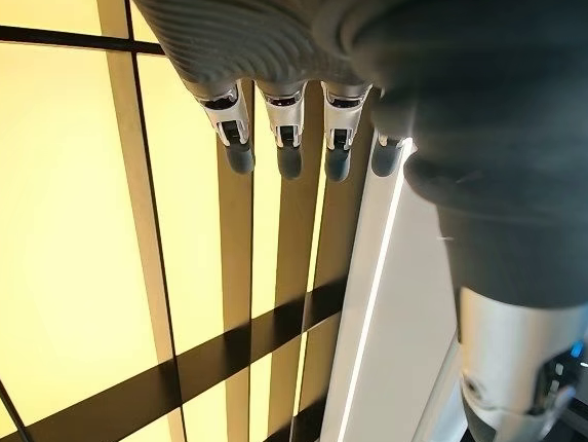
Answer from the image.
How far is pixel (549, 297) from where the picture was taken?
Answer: 52 millimetres or so.
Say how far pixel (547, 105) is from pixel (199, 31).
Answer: Best guess: 69 millimetres.
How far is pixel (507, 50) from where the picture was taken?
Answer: Estimated at 43 millimetres.
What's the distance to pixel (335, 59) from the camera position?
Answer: Estimated at 74 millimetres.
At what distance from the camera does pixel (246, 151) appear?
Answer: I'd estimate 168 millimetres.
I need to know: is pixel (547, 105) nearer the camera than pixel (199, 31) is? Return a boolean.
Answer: true
